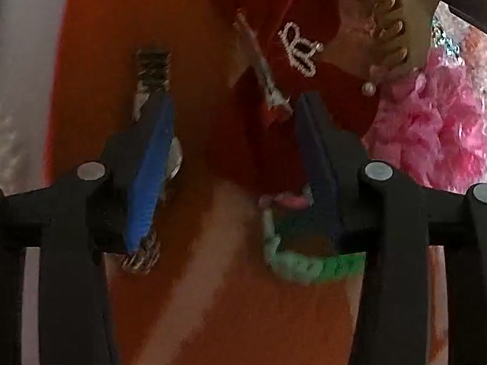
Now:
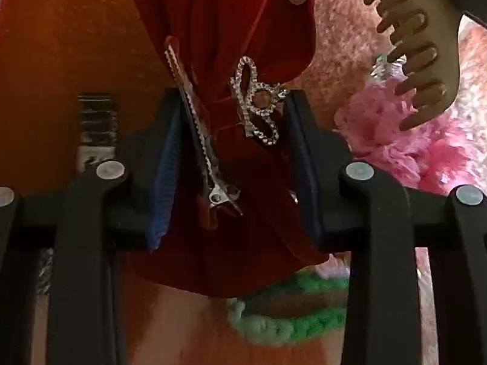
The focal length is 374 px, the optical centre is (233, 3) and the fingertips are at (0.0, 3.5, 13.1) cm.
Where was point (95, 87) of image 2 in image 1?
[156, 37]
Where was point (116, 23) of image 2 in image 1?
out of view
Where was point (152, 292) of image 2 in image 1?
[193, 229]
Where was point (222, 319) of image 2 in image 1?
[257, 254]
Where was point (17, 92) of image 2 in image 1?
[85, 41]
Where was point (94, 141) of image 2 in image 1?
[149, 89]
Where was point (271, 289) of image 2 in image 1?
[304, 223]
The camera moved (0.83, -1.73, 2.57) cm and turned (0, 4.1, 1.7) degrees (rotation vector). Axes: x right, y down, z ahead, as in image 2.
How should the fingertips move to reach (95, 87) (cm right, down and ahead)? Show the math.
Same point in image 1: (156, 37)
Lens distortion: too large to triangulate
Depth by eye ≈ 15.8 cm
Right of the camera ≈ -6.2 cm
Down from the camera ≈ 3.8 cm
Offset = (right, down, depth) - fingertips = (-6.2, 3.8, 15.8) - (0.0, 3.5, 13.1) = (-6.2, 0.3, 2.7) cm
Would closing now pinch that exact spot? no
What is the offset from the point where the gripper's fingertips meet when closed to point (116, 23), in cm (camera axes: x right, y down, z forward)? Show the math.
Same point in image 1: out of view, so can't triangulate
Depth by eye ≈ 17.6 cm
Right of the camera ≈ -5.7 cm
Down from the camera ≈ 0.9 cm
Offset = (right, down, depth) - fingertips = (-5.7, 0.9, 17.6) - (0.0, 3.5, 13.1) = (-5.7, -2.6, 4.5) cm
Would closing now pinch that exact spot? no
